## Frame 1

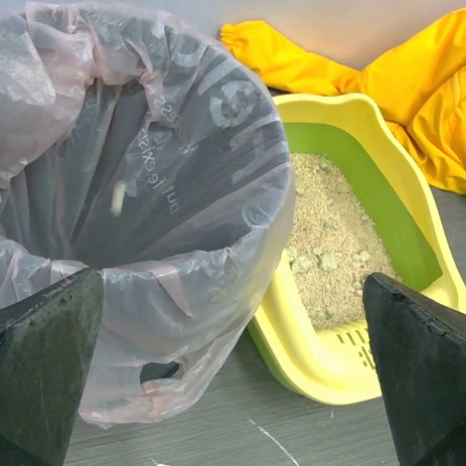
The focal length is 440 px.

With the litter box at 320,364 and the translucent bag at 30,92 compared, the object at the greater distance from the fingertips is the litter box.
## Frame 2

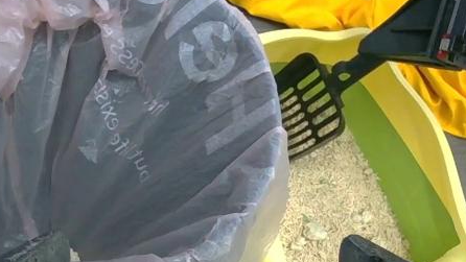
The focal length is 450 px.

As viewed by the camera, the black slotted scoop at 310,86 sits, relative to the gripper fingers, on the right.
